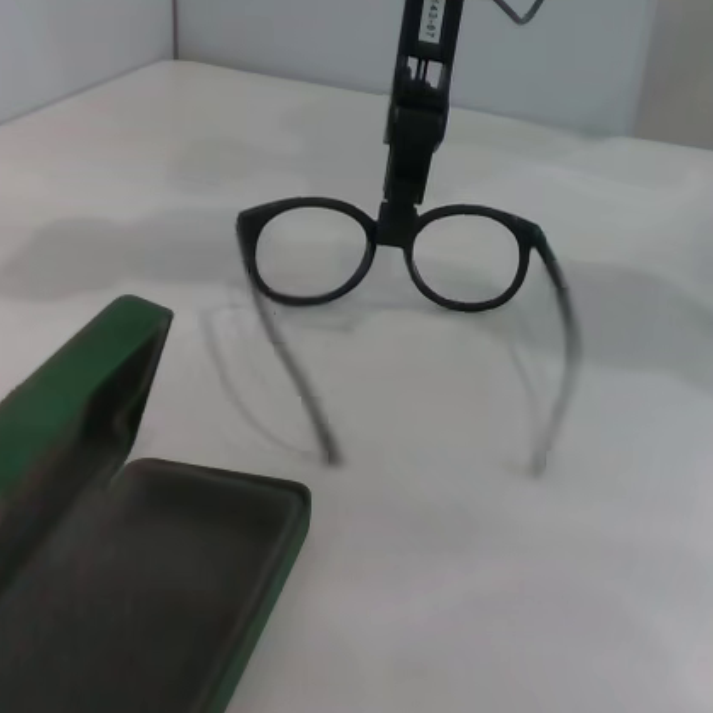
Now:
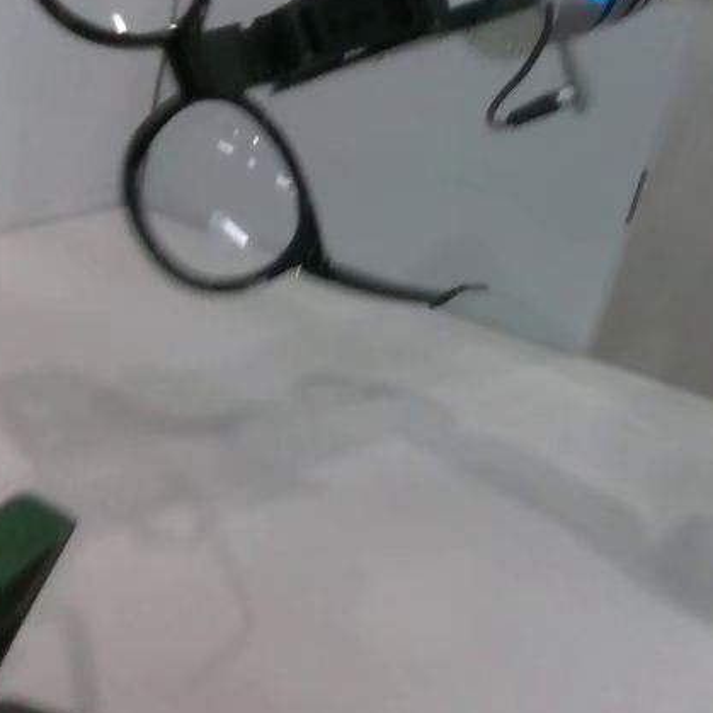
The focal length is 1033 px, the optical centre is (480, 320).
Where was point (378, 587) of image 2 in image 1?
[441, 355]
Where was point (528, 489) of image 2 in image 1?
[571, 260]
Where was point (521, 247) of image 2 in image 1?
[547, 36]
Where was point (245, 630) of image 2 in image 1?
[332, 398]
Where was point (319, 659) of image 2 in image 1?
[396, 413]
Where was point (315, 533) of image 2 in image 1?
[382, 319]
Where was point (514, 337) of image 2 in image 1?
[553, 127]
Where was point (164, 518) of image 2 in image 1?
[250, 321]
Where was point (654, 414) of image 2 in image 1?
[692, 179]
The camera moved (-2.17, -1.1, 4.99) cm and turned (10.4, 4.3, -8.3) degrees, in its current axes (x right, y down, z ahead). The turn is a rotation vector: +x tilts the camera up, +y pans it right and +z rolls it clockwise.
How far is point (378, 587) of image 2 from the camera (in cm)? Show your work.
Same point in image 1: (441, 355)
Lens distortion: small
With the camera's turn undone = (441, 355) rotated by (-10.4, -4.3, 8.3) degrees = (343, 534)
Parallax in y = 534 − 587 = -53 px
Pixels from centre = 534 − 320 = 214 px
Depth = (focal length × move down − pixels from centre × move ahead) / parallax = (1033 × (-1.1) − 214 × 4.99) / (-53) = (-1136.3 − 1067.86) / (-53) = -2204.16 / (-53) = 41.6 cm
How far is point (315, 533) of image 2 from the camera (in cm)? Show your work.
Same point in image 1: (382, 319)
Lens distortion: small
With the camera's turn undone = (382, 319) rotated by (-10.4, -4.3, 8.3) degrees = (288, 489)
Parallax in y = 489 − 533 = -44 px
Pixels from centre = 489 − 320 = 169 px
Depth = (focal length × move down − pixels from centre × move ahead) / parallax = (1033 × (-1.1) − 169 × 4.99) / (-44) = (-1136.3 − 843.31) / (-44) = -1979.61 / (-44) = 45.0 cm
